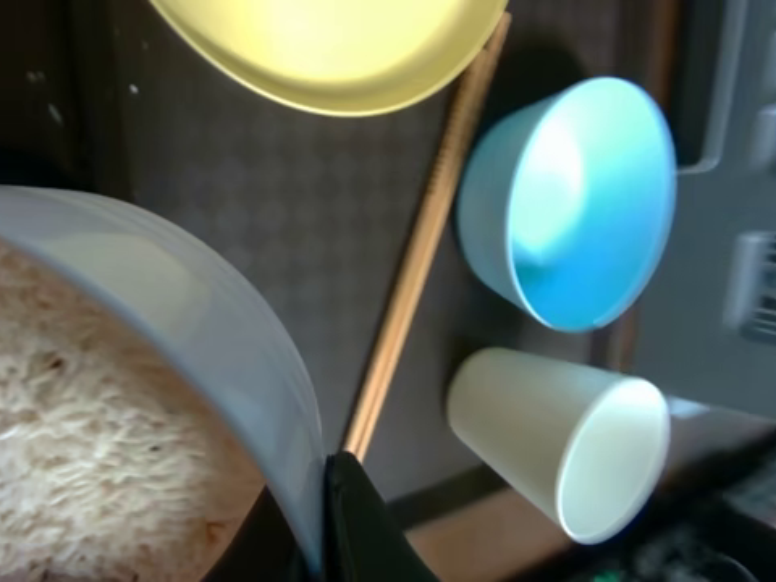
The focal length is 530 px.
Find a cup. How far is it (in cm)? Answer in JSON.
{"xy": [561, 421], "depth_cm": 22.3}
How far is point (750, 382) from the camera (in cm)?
30.6
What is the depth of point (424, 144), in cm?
25.4
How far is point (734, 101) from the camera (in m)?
0.30
